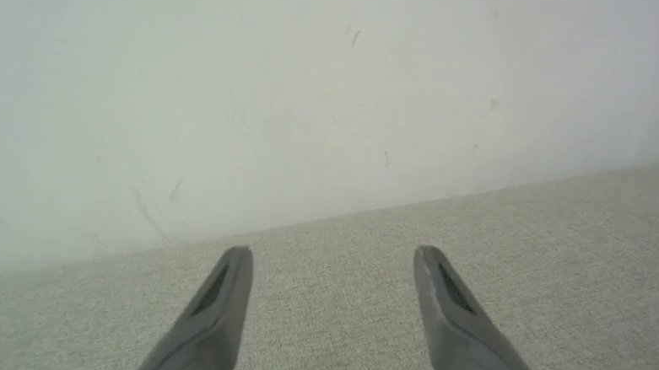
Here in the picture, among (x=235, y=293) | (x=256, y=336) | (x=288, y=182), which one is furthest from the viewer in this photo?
(x=288, y=182)

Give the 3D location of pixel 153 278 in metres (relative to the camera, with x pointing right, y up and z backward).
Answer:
(-0.121, -0.065, -0.288)

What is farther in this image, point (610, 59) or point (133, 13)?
point (610, 59)

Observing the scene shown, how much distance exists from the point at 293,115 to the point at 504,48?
0.232 m

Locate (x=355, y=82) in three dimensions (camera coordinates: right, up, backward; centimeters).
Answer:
(2.6, 10.0, -40.7)

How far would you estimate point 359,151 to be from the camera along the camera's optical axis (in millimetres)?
439

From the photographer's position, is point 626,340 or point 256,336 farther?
point 256,336

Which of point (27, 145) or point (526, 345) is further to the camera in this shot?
point (27, 145)

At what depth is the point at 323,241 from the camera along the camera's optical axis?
11.63 inches

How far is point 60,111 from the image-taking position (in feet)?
1.166

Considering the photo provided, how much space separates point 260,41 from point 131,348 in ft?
0.868

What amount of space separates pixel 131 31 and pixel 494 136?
38.0cm

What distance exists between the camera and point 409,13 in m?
0.392

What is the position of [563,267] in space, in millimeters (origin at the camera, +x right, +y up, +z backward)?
(128, -45, -219)

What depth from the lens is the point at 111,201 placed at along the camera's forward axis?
0.397 m

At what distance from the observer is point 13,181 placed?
14.50 inches

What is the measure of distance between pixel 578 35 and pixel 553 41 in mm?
32

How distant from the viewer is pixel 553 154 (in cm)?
49.7

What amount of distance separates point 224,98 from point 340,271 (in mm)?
211

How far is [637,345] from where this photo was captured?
16.5 cm

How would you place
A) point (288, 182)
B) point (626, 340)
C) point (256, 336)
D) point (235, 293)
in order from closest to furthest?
1. point (235, 293)
2. point (626, 340)
3. point (256, 336)
4. point (288, 182)

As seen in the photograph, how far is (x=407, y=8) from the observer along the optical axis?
1.274 ft

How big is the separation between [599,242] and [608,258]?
17 millimetres
